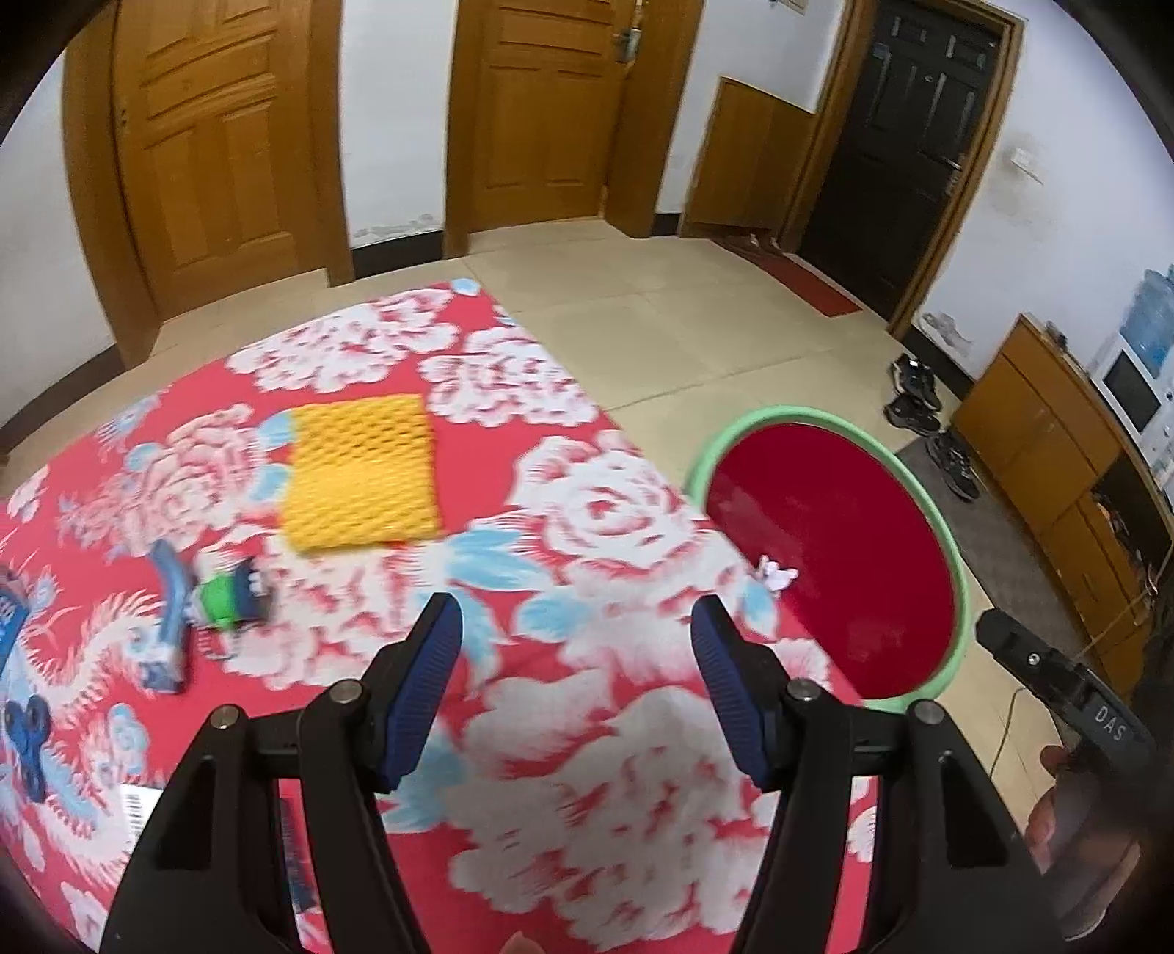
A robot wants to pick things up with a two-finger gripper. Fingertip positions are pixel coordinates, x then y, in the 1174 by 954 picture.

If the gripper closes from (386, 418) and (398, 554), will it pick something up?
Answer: Yes

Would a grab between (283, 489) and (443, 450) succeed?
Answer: Yes

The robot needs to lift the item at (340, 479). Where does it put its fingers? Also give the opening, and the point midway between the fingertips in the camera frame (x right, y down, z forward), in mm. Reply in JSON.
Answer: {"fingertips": [[284, 483], [443, 459]], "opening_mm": 89, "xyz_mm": [-113, -8, 212]}

